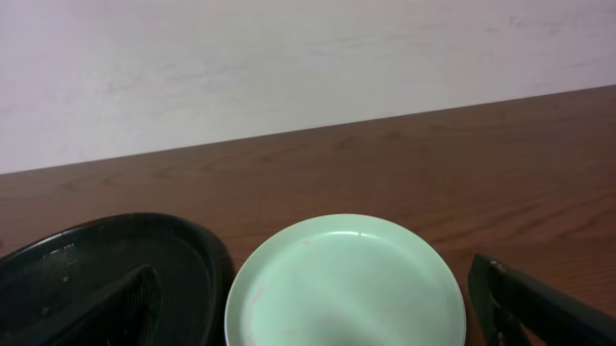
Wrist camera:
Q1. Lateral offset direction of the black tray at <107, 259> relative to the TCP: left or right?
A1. left

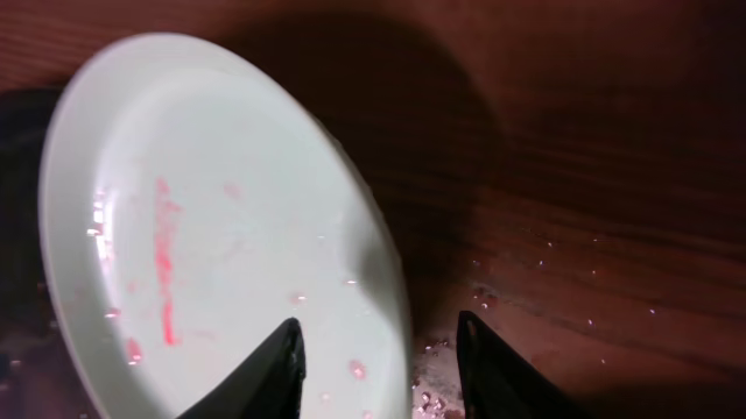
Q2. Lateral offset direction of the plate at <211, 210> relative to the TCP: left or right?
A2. left

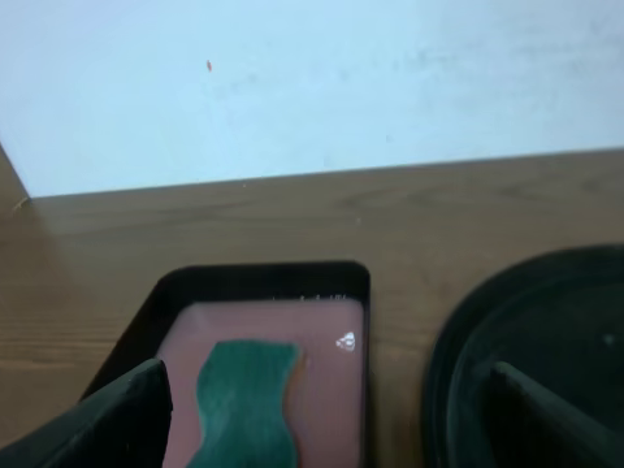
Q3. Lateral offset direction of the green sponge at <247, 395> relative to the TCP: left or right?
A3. left

